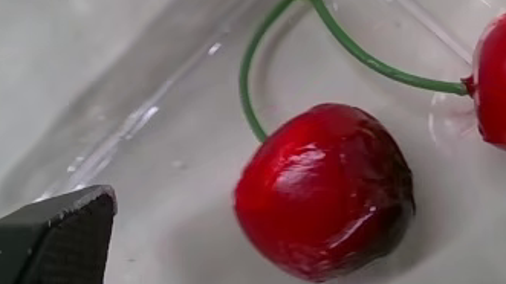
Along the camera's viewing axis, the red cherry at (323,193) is 99 mm out.
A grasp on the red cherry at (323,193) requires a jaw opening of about 31 mm.
